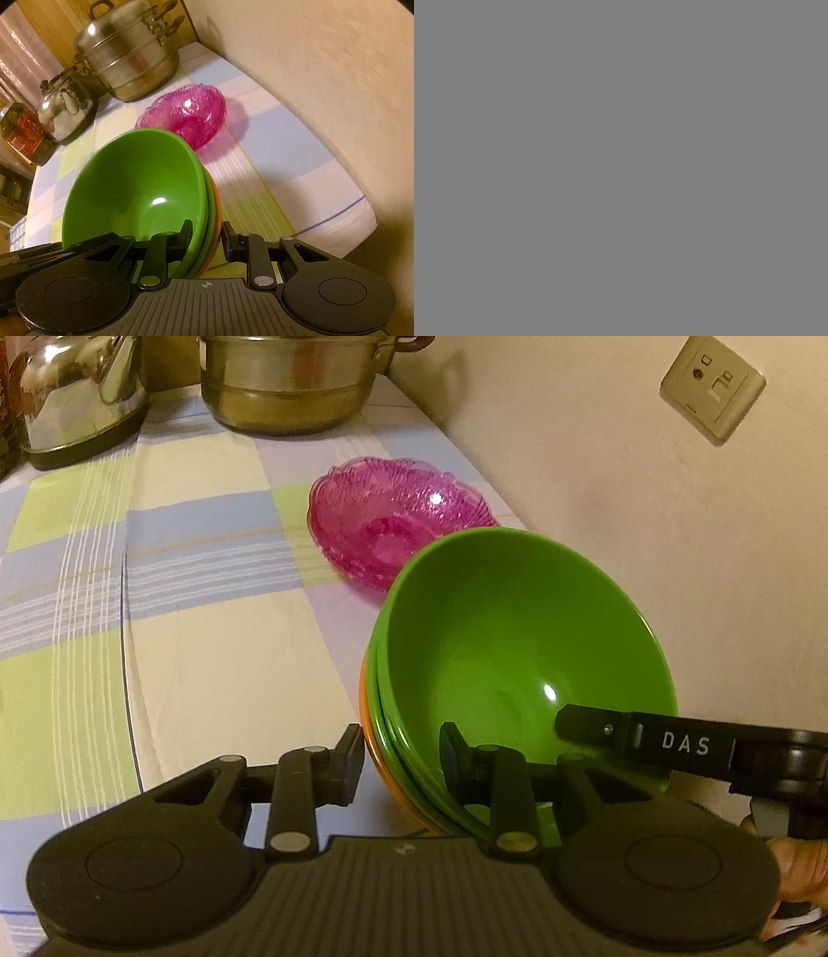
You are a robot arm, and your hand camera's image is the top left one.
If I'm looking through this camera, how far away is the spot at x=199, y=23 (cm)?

It's 52.2 centimeters away.

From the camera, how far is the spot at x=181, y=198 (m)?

Roughly 0.175 meters from the viewpoint.

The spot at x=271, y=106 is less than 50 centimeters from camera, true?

Yep

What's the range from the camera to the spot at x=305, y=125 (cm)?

31.5 centimeters from the camera.

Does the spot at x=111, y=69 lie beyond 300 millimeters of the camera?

Yep

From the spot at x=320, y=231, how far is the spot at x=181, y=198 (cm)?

About 19.0 centimeters.

